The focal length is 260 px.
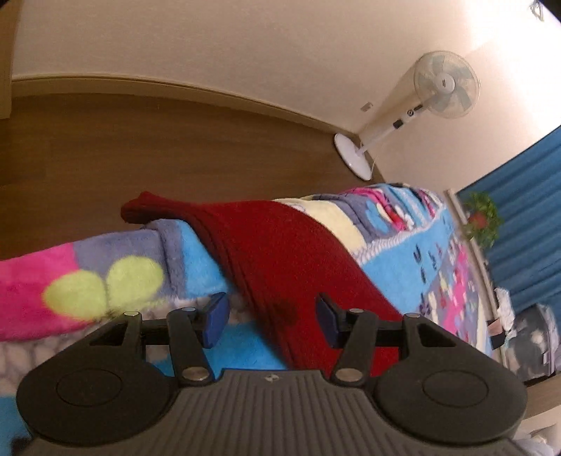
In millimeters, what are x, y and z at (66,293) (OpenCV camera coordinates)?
(-99, 28, 93)

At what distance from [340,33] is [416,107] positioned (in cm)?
81.4

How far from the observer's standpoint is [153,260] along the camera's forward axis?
132mm

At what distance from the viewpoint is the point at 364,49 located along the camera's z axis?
99.7 cm

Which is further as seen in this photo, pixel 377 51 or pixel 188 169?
pixel 377 51

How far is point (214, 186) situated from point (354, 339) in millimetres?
832

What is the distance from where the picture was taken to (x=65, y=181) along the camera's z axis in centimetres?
52.0

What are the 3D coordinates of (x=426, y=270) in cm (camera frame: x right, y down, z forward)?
(30.3, 7.1, 45.2)

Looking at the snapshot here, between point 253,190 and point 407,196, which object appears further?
point 253,190

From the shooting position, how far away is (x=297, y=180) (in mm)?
1181

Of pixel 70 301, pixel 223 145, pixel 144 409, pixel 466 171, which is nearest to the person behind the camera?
pixel 144 409

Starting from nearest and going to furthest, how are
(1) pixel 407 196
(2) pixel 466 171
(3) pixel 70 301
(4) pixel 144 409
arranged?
(4) pixel 144 409 < (3) pixel 70 301 < (1) pixel 407 196 < (2) pixel 466 171

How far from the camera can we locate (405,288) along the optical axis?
33.7cm

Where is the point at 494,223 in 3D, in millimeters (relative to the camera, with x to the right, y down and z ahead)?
(1689, -86, 1457)

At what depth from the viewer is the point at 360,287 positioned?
200 millimetres

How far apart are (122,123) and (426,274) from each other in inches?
36.92

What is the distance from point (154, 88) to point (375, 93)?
4.317 feet

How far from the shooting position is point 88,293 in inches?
3.97

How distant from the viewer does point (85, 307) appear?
96 millimetres

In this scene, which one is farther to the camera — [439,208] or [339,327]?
[439,208]

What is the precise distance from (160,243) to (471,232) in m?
1.938

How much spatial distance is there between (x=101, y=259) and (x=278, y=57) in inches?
42.92

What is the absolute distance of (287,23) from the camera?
74.0 cm
